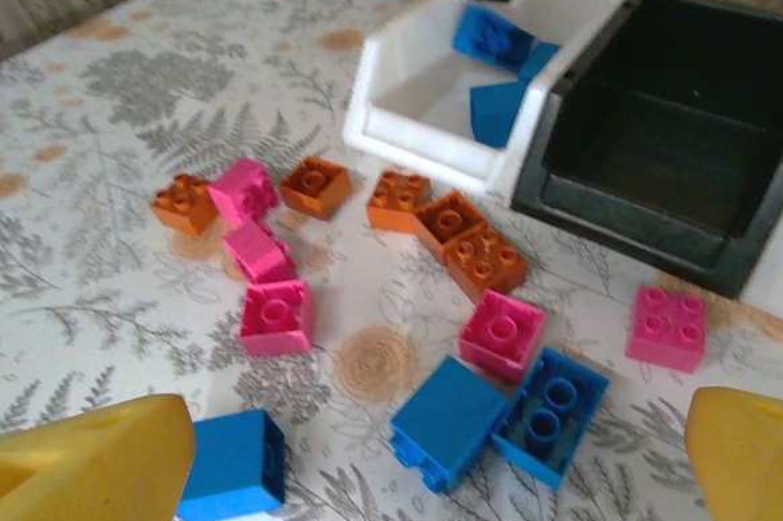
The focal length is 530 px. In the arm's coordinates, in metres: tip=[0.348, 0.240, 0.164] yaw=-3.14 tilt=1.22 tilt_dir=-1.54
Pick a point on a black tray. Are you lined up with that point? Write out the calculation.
Black tray: pixel (672, 98)
Spot straight below the gripper: below the picture
Gap right in the picture ≈ 0.162 m
Gap up in the picture ≈ 0.284 m
Picture right, in the arm's axes = (cos(yaw), sin(yaw)) = (cos(-3.14), sin(-3.14)) = (-1.000, -0.002)
Picture up, in the arm's axes = (-sin(yaw), cos(yaw)) = (0.002, -1.000)
Move = gap right × picture right + gap up × picture up = 0.162 × (-1.000, -0.002) + 0.284 × (0.002, -1.000) = (-0.161, -0.284) m
New position = tip + move = (0.348, 0.240) + (-0.161, -0.284) = (0.187, -0.044) m
Length of the move = √((-0.161)² + (-0.284)²) = 0.326 m
Lined up (within 0.02 m)? 0.326 ≥ 0.02, so no
